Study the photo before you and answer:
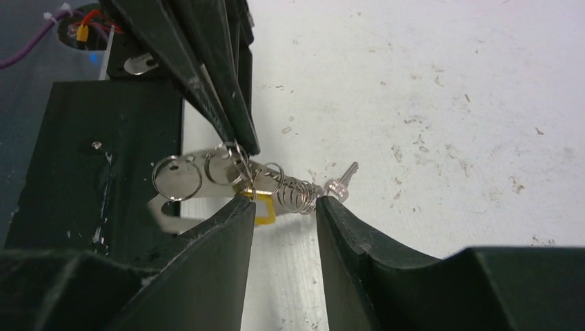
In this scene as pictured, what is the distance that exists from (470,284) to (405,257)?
41 mm

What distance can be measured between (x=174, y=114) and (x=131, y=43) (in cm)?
11.9

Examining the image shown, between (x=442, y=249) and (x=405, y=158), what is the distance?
0.323ft

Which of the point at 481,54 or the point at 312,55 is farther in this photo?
the point at 481,54

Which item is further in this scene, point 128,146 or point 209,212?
point 128,146

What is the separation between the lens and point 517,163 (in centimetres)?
33.6

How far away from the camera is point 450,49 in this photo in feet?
1.380

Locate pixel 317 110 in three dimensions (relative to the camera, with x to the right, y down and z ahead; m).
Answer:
(0.031, -0.062, 0.343)

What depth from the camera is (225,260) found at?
0.088 metres

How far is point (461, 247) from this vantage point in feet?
0.923

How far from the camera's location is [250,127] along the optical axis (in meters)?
0.150

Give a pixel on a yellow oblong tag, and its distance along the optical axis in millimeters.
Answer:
(262, 212), 164 millimeters

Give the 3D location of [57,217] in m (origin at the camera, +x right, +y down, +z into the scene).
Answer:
(-0.201, 0.045, 0.255)

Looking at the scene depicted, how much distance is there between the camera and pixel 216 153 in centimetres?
14.6

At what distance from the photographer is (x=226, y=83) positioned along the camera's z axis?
0.461ft

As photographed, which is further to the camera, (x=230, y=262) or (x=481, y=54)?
(x=481, y=54)

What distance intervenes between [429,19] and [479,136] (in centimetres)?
21.2

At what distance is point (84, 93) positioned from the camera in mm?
320

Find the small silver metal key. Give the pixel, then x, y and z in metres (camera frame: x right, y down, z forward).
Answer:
[342,183], at (0.052, 0.018, 0.298)
